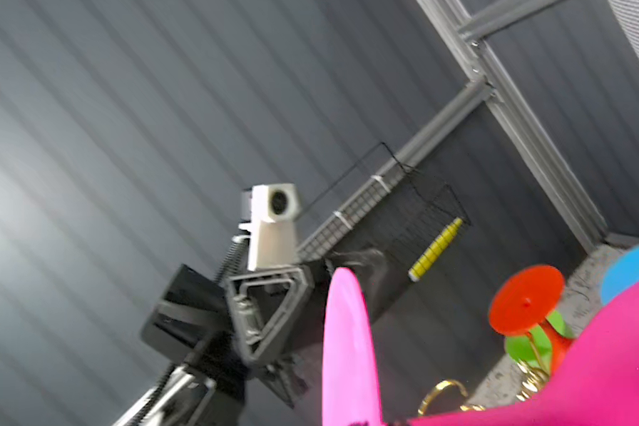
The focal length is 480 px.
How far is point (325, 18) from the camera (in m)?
0.819
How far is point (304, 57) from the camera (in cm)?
80.9
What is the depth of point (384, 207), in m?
0.843
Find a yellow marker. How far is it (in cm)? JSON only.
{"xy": [451, 230], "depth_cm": 74.1}
